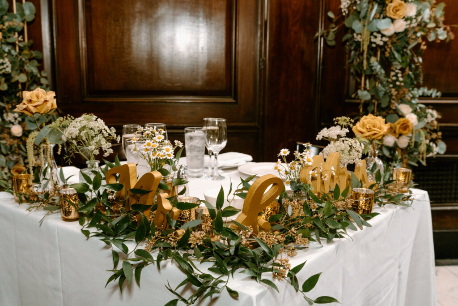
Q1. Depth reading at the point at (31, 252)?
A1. Roughly 1.23 m.

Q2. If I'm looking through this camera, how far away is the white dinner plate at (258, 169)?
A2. Roughly 1.66 m.

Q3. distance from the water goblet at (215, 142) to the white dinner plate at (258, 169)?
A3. Roughly 0.19 m.

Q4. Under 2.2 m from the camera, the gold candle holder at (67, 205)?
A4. Yes.

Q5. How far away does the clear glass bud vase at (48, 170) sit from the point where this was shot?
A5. Roughly 1.36 m.

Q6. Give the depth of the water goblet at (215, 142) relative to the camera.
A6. Roughly 1.56 m.

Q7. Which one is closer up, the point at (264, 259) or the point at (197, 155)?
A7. The point at (264, 259).

